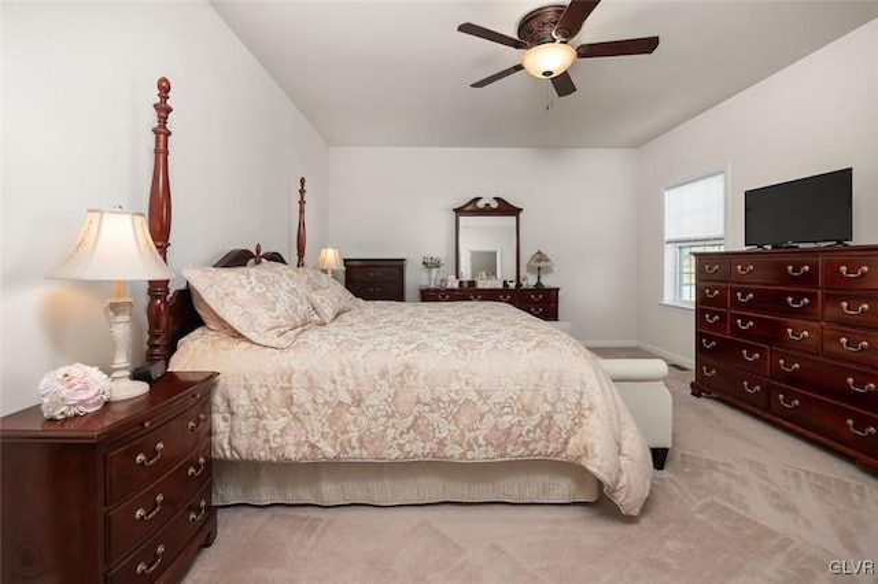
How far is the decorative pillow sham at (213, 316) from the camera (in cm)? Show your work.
Edges: (189, 285), (241, 338)
Real size: about 35.1 cm
Apparent size = sqrt((241 - 189)^2 + (338 - 285)^2) = 74 px
Focal length: about 390 px
Depth = focal length * real size / apparent size = 390 * 35.1 / 74 = 185.0 cm
